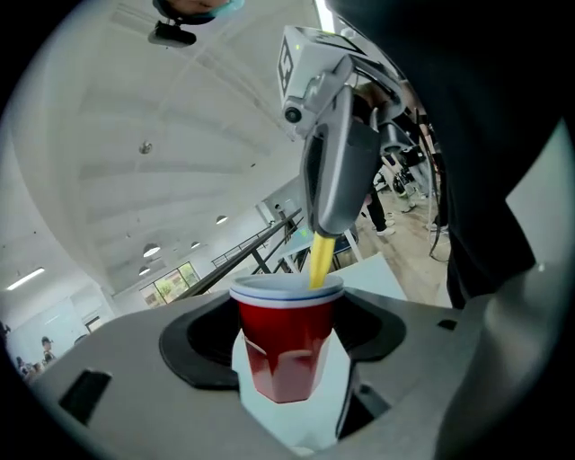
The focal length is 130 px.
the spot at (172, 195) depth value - 3566 millimeters
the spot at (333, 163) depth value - 74 millimeters
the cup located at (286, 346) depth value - 59 millimeters
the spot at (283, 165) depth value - 5221 millimeters
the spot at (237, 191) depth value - 5814 millimeters
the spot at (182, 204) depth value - 4404 millimeters
